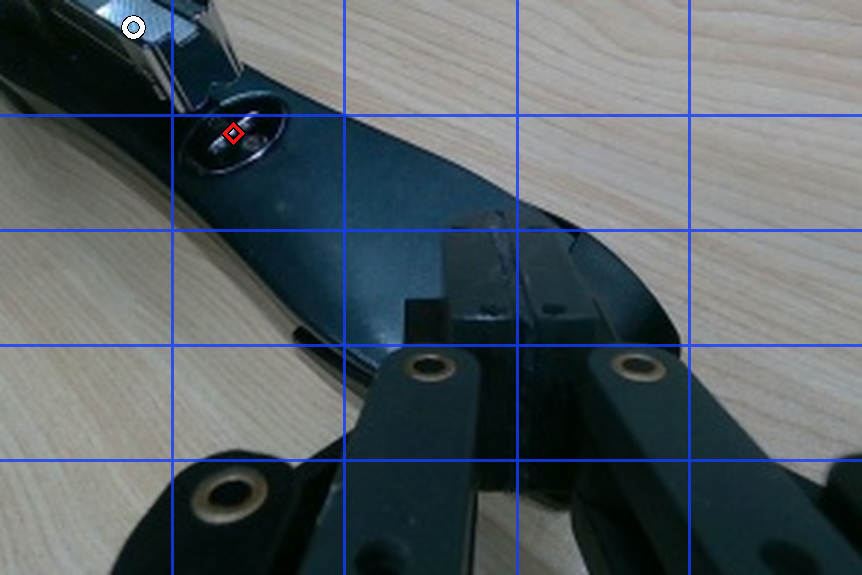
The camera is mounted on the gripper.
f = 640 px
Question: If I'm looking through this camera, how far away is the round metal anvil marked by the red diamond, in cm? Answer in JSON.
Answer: {"answer_cm": 14.9}

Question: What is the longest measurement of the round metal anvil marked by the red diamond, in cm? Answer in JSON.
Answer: {"answer_cm": 2.7}

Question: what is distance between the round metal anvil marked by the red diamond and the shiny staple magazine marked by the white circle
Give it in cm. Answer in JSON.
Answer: {"answer_cm": 3.0}

